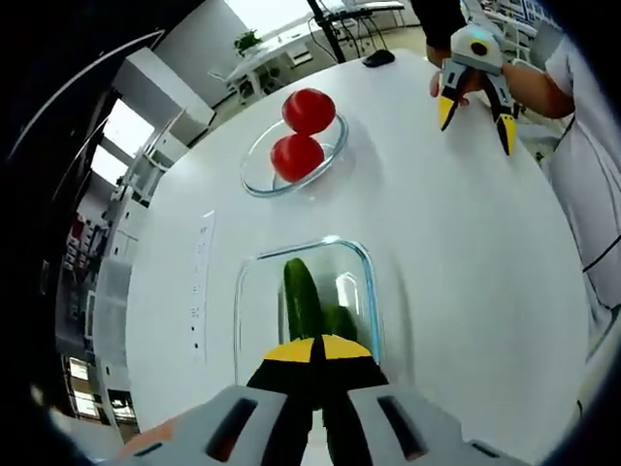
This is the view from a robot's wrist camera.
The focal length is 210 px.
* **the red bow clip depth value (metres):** No red bow clip visible
* **can see the white table:** YES
* **pixel of the flat white strip:** (202, 291)
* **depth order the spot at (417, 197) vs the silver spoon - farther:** Not visible
* **deeper object, the spot at (353, 245) vs the spot at (208, 349):** spot at (208, 349)
